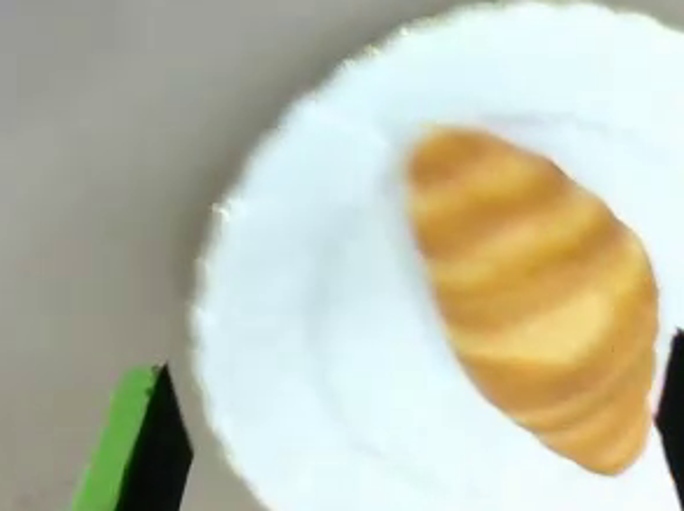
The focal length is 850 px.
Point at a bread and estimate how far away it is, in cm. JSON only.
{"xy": [533, 295], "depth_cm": 24.1}
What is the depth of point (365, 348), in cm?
28.0
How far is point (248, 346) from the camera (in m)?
0.272
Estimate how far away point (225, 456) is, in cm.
29.4
